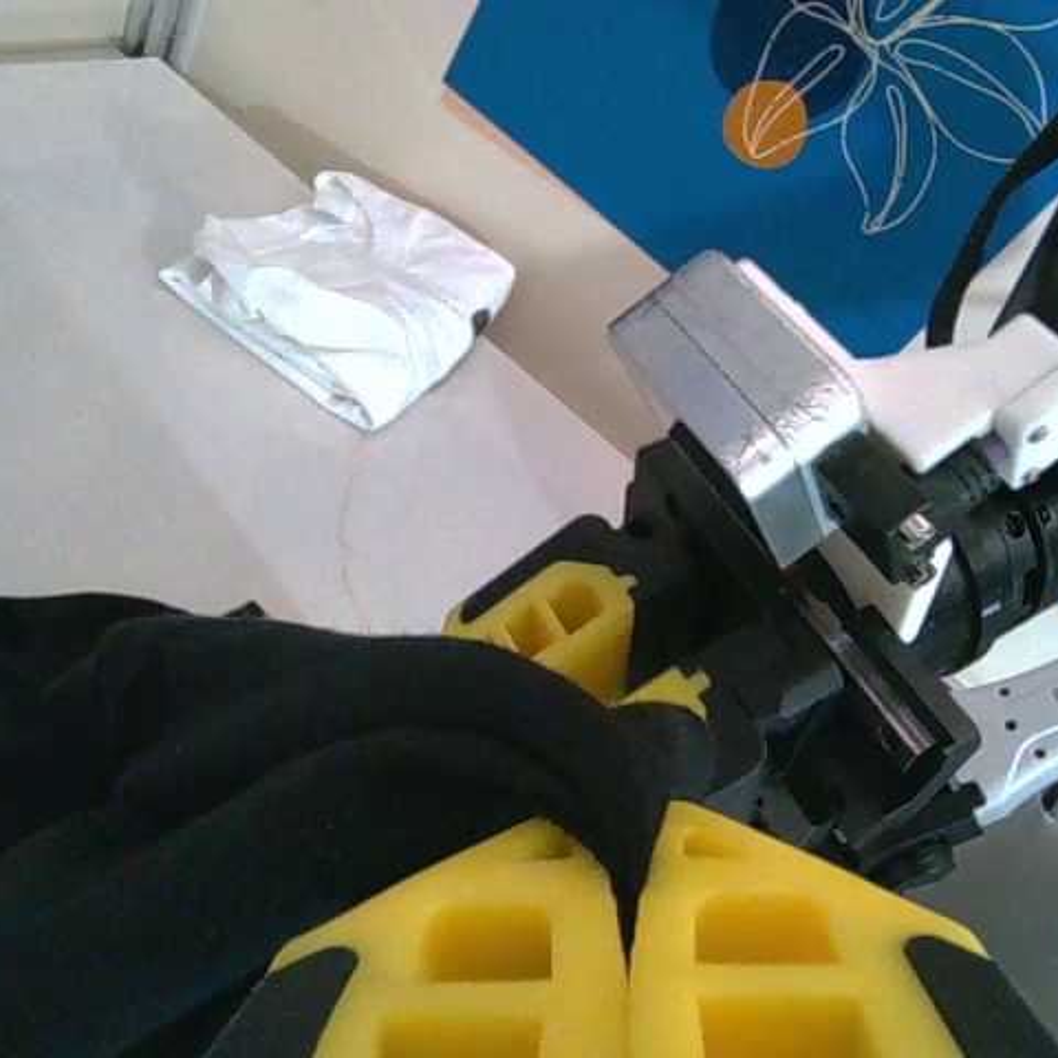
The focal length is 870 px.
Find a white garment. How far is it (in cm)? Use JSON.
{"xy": [355, 292], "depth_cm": 56.2}
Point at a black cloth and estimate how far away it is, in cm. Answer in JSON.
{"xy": [148, 902], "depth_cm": 8.9}
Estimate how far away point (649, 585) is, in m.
0.182
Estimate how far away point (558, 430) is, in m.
0.701
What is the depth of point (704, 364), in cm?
13.2
